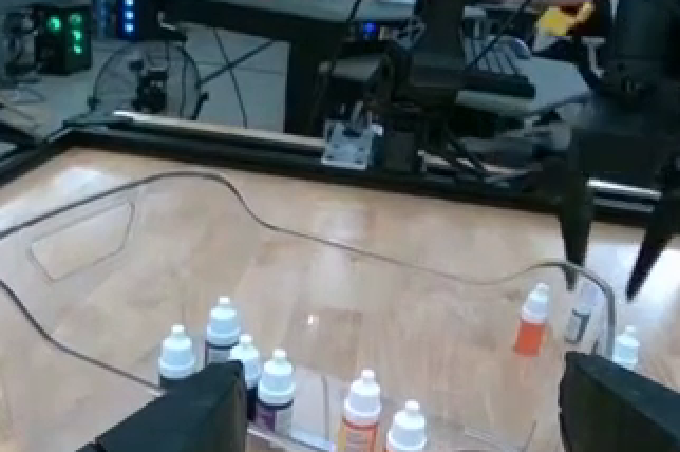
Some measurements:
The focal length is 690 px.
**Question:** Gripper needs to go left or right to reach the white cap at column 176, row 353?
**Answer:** Left

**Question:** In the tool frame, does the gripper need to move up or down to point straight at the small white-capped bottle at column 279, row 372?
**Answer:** Down

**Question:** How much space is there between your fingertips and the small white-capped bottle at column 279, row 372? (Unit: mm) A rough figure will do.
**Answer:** ~240mm

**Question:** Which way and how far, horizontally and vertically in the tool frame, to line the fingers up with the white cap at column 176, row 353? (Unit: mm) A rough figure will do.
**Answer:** 100mm to the left; 128mm down

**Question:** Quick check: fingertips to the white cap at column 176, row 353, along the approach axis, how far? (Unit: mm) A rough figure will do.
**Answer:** ~245mm

